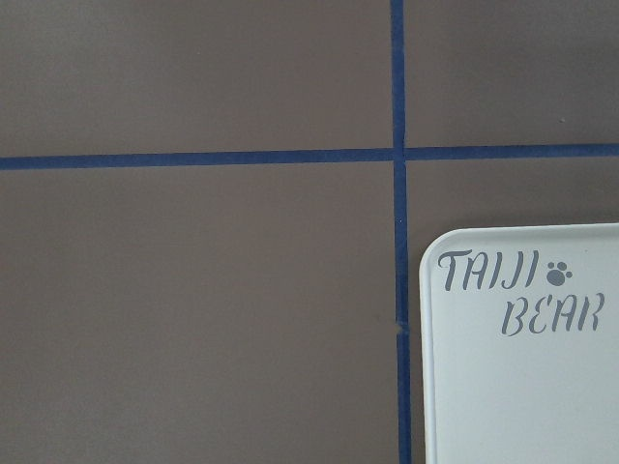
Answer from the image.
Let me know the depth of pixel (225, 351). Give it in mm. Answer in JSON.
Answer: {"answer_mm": 356}
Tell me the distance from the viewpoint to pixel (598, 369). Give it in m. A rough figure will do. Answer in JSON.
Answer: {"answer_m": 0.35}
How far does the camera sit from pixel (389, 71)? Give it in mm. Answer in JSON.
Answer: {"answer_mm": 350}
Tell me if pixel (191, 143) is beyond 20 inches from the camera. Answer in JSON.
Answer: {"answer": false}
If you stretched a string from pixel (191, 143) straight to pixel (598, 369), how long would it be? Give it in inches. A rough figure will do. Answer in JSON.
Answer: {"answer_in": 14}
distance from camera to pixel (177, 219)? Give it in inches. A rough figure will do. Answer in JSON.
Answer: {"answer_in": 14}
